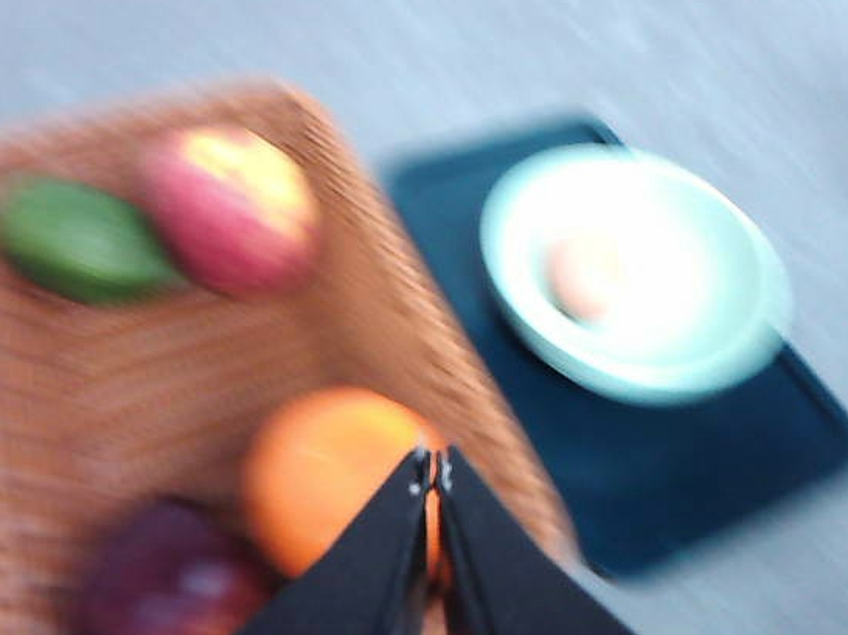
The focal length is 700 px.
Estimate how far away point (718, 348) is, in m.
0.345
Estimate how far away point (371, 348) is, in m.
0.345
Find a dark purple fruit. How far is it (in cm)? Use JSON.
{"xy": [171, 587], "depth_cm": 23.3}
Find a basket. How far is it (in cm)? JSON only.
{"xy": [125, 393], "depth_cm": 33.4}
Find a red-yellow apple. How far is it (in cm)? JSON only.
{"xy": [233, 208], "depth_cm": 31.9}
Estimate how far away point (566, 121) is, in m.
0.483
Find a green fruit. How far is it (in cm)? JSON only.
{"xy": [76, 239], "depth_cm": 32.2}
